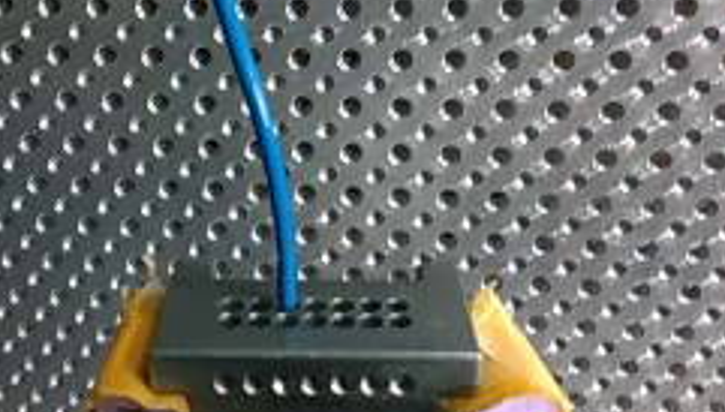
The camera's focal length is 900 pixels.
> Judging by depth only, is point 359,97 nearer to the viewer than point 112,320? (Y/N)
Y
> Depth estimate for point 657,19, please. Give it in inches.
13.2 inches
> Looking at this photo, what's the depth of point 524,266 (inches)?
15.4 inches
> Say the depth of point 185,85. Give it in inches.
14.4 inches
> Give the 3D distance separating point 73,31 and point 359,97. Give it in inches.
4.7 inches
